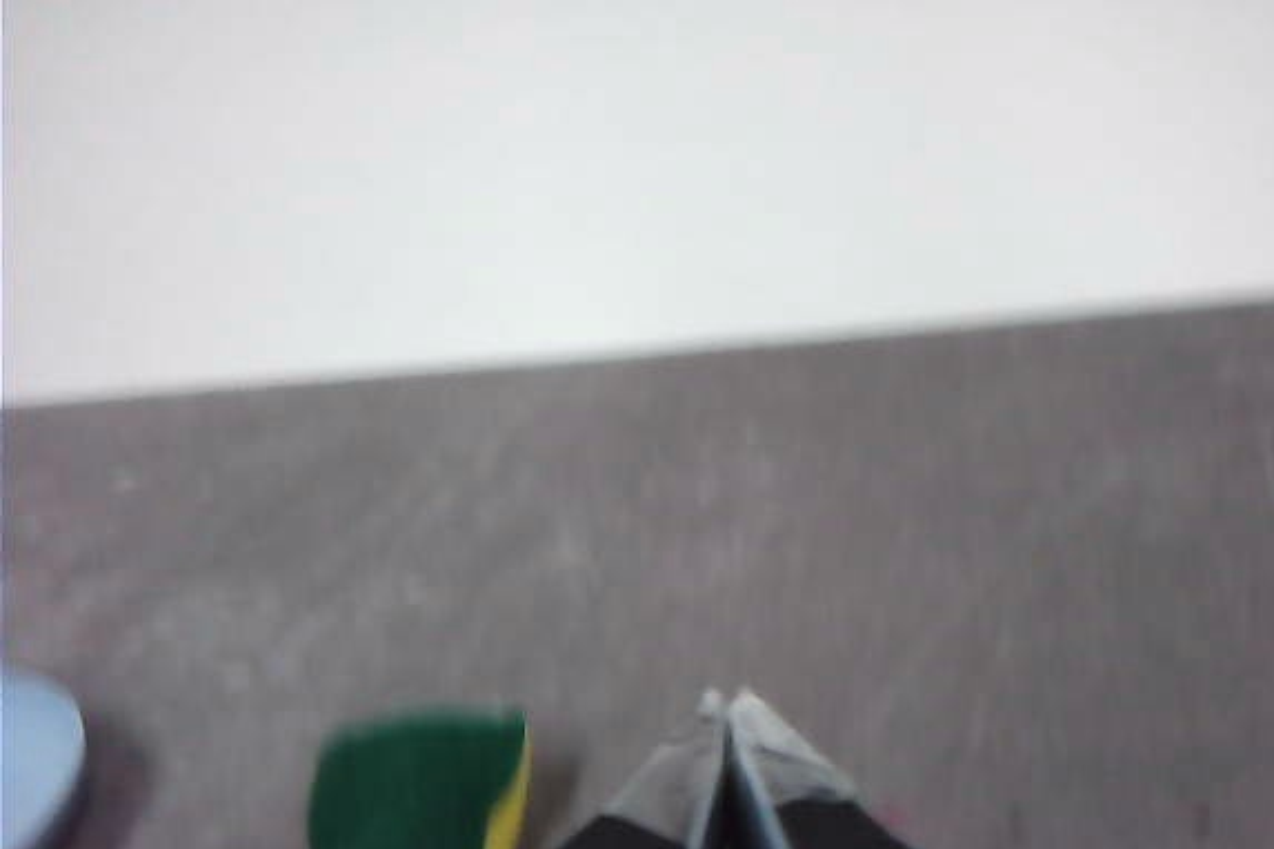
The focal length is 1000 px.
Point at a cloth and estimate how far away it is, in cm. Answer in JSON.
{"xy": [419, 805], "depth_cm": 29.0}
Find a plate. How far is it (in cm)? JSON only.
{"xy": [32, 767], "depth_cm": 37.1}
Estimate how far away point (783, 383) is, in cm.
67.6
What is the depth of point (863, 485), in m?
0.520
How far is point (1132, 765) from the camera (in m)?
0.317
